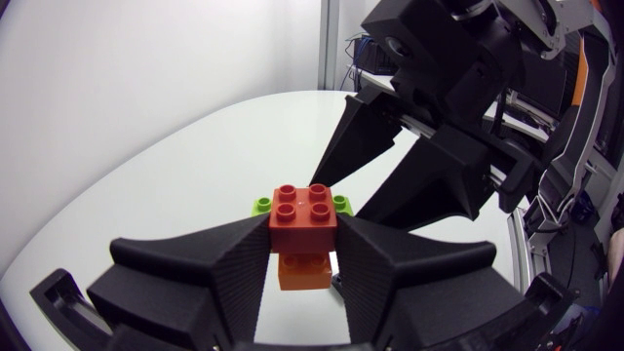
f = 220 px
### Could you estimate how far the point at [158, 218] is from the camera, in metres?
0.32 m

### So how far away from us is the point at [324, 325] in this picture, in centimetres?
20 cm

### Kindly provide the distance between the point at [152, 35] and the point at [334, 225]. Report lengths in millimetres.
624 mm

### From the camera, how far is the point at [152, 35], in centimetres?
41 cm

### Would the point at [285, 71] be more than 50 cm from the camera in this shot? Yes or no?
yes

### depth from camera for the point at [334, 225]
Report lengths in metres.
0.10 m

